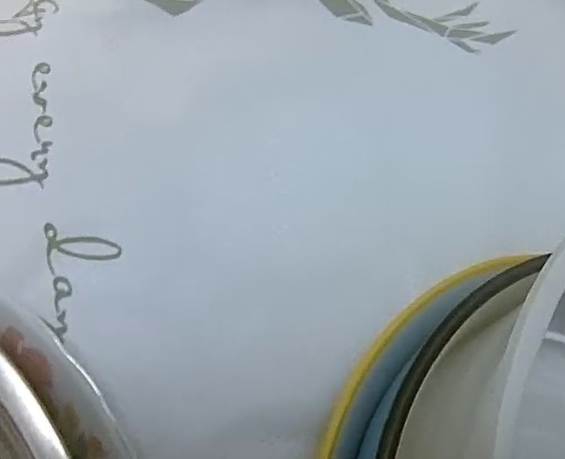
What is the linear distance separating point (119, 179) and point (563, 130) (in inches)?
6.94

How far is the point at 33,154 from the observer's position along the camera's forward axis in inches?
8.31

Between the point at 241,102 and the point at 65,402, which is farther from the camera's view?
the point at 241,102

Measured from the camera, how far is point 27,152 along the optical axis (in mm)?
211

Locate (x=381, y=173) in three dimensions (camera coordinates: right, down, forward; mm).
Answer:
(34, -20, 230)

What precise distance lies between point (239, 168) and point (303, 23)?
6.8cm

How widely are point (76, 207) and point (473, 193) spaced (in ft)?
0.459

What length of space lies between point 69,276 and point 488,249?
5.68 inches

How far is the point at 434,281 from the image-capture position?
0.718 ft

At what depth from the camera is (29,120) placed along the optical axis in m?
0.215

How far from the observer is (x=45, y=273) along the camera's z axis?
19.9 centimetres

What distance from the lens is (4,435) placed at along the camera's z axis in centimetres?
14.9

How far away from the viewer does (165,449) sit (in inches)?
7.28

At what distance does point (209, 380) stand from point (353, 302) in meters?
0.053

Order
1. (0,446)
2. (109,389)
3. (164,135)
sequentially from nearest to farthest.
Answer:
(0,446)
(109,389)
(164,135)

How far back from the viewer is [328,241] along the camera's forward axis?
0.218m

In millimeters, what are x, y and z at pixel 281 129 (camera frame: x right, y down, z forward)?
(-1, -35, 230)

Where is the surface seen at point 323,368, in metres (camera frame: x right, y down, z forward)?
(0.013, 0.043, 0.202)

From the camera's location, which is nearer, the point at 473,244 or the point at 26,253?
the point at 26,253

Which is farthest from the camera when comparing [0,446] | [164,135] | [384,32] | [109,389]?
[384,32]

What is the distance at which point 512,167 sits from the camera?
242mm

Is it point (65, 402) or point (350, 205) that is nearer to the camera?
point (65, 402)

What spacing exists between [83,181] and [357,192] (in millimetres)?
94
